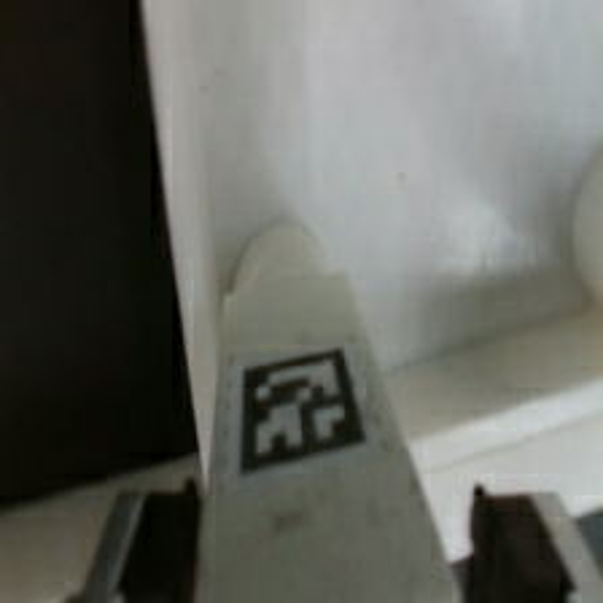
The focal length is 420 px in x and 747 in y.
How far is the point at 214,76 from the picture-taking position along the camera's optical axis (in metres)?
0.121

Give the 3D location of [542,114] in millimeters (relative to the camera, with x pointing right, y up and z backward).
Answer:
(75, 33, -136)

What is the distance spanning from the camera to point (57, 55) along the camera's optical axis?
11.6cm

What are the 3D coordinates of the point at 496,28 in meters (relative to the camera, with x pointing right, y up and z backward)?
(0.058, 0.046, -0.129)

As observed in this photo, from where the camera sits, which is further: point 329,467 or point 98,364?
point 98,364

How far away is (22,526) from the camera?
0.133 m

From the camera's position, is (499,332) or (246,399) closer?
(246,399)

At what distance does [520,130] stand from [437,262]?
35mm

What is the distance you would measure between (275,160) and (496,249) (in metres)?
0.076

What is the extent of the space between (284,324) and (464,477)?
7.0cm

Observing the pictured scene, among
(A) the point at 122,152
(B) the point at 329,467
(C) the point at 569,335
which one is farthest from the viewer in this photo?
(C) the point at 569,335

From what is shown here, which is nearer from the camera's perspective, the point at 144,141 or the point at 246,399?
the point at 246,399

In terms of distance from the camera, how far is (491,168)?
138 mm

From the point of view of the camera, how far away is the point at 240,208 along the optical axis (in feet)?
0.427

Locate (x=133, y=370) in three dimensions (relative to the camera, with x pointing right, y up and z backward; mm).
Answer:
(-55, -13, -136)

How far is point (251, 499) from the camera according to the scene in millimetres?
62

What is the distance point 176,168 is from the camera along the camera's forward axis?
0.101 meters

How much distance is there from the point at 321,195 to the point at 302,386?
0.197 ft

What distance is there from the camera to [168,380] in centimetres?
13.9

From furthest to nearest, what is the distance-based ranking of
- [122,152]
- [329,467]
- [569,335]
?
[569,335], [122,152], [329,467]

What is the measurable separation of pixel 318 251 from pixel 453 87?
0.164 ft

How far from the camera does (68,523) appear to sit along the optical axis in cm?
13.1

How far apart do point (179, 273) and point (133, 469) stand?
0.059 metres
